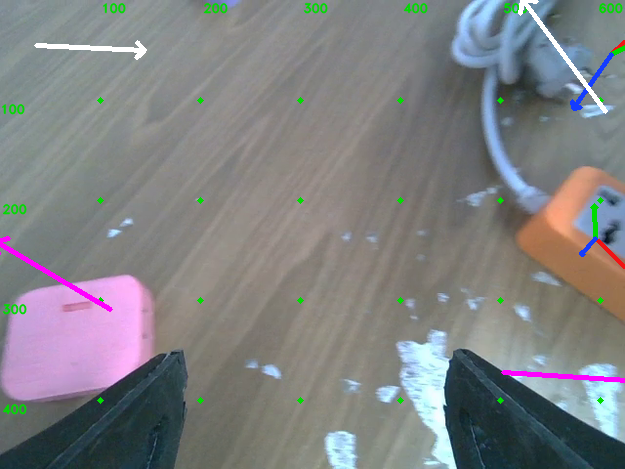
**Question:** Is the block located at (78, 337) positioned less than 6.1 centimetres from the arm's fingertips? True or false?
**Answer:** False.

